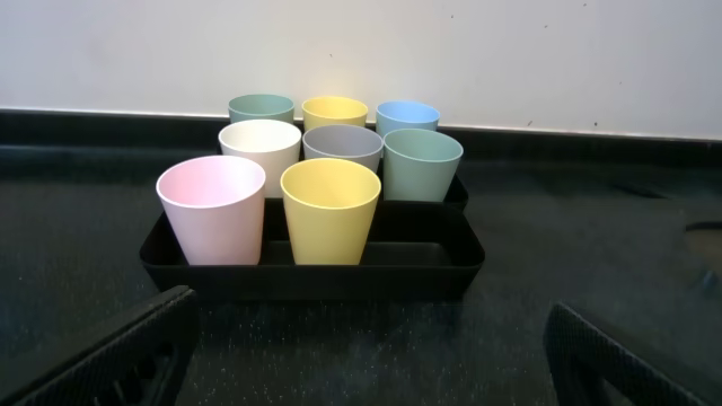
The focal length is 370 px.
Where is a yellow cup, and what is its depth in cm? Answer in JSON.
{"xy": [332, 186], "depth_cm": 30.7}
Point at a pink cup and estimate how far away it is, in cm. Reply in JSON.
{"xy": [209, 190], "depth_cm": 28.8}
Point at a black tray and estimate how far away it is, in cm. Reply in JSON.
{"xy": [432, 272], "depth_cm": 27.2}
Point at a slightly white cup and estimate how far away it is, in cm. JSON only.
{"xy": [260, 140], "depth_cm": 36.2}
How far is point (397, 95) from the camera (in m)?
0.473
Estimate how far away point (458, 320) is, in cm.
28.7
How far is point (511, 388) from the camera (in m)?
0.242
